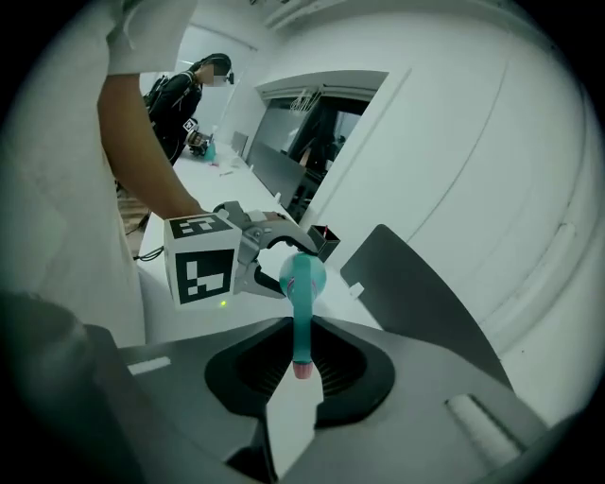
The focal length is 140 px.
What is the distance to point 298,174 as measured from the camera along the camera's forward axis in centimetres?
66.3

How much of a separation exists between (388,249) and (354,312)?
0.224 meters

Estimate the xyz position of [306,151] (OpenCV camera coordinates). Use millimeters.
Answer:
(40, -936, 1325)

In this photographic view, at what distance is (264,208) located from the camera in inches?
26.89

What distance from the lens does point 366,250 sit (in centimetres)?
42.9

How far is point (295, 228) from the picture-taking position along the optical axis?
0.195 meters

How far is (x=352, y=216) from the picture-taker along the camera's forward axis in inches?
27.94

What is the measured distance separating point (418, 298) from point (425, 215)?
0.359 meters

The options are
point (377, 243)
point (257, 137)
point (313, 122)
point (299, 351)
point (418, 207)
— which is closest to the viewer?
point (299, 351)

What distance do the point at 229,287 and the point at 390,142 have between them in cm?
80.3

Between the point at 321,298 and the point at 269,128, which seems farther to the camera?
the point at 269,128

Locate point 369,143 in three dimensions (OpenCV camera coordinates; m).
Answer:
(0.331, -0.496, 0.591)

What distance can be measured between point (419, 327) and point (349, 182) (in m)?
0.687

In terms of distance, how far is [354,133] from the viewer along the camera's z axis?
2.033 ft

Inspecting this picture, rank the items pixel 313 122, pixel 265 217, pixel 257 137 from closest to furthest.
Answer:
pixel 265 217 → pixel 313 122 → pixel 257 137

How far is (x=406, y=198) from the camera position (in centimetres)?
52.0

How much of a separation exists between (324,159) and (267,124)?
115.4cm

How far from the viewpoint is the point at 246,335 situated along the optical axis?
0.068 meters

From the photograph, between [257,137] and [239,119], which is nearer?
[239,119]

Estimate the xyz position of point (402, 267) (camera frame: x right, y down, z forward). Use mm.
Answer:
(277, 71, 348)

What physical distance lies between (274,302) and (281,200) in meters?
0.590

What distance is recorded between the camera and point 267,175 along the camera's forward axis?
2.890 feet

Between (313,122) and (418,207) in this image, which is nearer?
(418,207)
